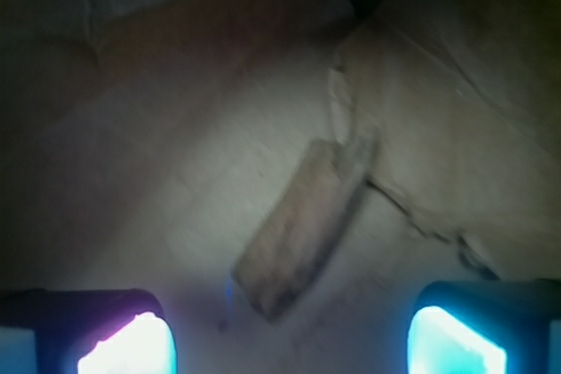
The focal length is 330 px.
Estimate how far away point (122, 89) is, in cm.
10.3
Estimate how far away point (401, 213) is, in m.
0.12
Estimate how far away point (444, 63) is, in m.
0.12
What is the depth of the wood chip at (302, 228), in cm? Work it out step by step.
Real span ≈ 6.3 cm
Edges: (253, 307), (360, 136)
Apparent span = √((360 - 253)² + (307 - 136)²) = 202 px
Depth = focal length × real span / apparent span = 330 × 6.3 / 202 = 10.3 cm
